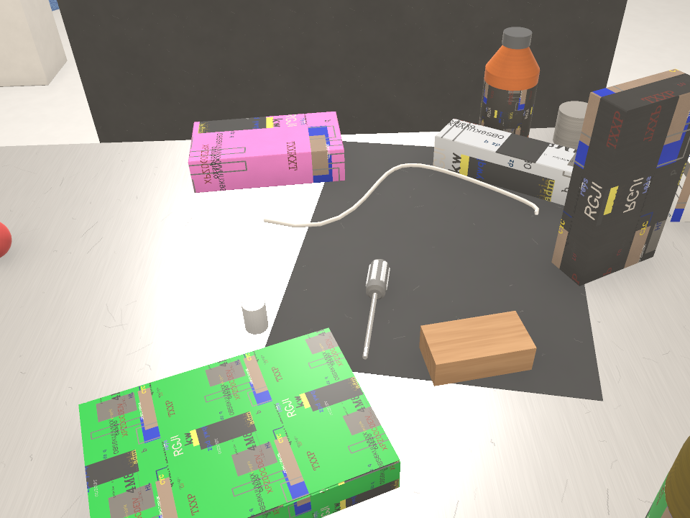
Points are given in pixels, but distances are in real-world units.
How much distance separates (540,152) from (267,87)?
0.577 metres

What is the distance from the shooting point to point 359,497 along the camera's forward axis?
0.418m

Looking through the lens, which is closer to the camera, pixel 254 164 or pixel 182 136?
pixel 254 164

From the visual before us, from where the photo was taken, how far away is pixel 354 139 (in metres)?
0.791

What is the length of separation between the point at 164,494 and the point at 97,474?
0.048m

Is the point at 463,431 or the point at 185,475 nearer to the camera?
the point at 185,475

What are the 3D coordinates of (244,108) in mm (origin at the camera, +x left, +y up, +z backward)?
(176, 263, -1132)

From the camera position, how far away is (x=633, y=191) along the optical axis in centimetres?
52.9

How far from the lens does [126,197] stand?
2.319 feet

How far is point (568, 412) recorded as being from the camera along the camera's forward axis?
47.3cm

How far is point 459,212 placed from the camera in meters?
0.668

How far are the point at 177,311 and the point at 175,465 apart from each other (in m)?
0.180

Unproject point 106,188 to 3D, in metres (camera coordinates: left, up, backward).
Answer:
(0.265, 0.078, -0.721)

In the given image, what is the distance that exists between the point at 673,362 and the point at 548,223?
192mm

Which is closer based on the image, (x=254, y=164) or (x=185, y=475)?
(x=185, y=475)

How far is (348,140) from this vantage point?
2.591 feet

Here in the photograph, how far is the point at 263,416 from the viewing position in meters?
0.440

